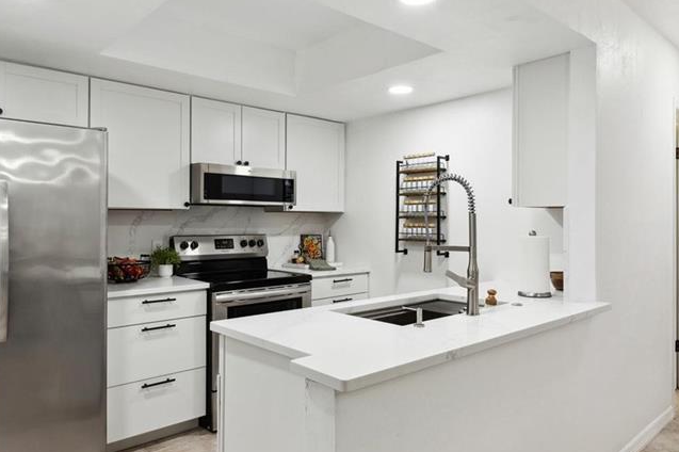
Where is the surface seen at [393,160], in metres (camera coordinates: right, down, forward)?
(0.44, -0.53, 4.21)

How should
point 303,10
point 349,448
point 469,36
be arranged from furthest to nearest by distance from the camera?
1. point 303,10
2. point 469,36
3. point 349,448

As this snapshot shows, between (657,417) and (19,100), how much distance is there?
3.98 metres

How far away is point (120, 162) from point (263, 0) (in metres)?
1.33

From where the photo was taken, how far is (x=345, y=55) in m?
3.28

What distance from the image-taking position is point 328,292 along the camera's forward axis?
400 cm

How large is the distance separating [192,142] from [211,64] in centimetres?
62

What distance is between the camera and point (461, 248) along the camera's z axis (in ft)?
7.10

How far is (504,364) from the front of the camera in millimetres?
1870

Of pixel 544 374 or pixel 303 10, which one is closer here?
pixel 544 374

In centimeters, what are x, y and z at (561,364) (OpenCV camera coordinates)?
(93, 57, 217)

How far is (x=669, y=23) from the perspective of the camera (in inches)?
112

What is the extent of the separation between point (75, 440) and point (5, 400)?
38 cm

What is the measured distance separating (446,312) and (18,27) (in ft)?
7.68

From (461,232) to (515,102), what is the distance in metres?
1.19

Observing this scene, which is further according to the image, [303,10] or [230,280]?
[230,280]

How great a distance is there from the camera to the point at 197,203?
3.59m

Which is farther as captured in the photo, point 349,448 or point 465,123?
point 465,123

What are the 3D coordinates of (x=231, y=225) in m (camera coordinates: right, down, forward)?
(-0.84, -0.01, 4.21)

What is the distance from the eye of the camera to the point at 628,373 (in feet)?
8.85

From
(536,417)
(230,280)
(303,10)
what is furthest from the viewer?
(230,280)

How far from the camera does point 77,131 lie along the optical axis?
2.56 metres

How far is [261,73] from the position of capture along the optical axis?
3475 mm
